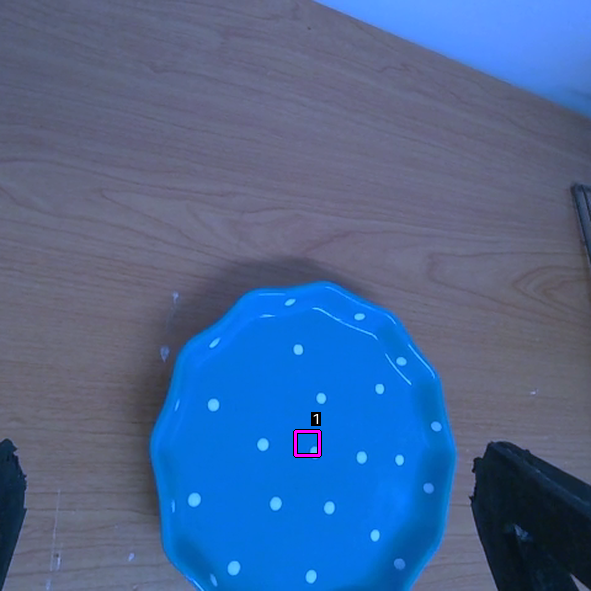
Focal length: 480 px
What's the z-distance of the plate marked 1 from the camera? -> It's 28.8 cm away.
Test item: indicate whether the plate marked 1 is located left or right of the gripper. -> I'm going with right.
